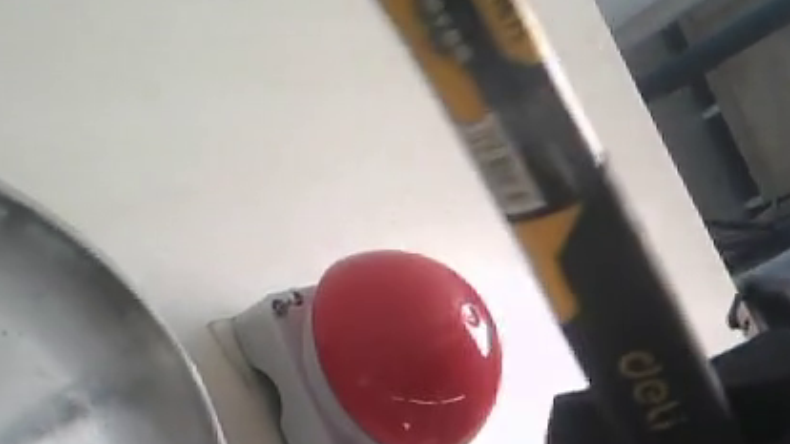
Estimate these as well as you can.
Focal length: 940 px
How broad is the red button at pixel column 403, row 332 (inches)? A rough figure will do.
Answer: roughly 3 inches
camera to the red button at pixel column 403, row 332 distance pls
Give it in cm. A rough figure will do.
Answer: roughly 35 centimetres
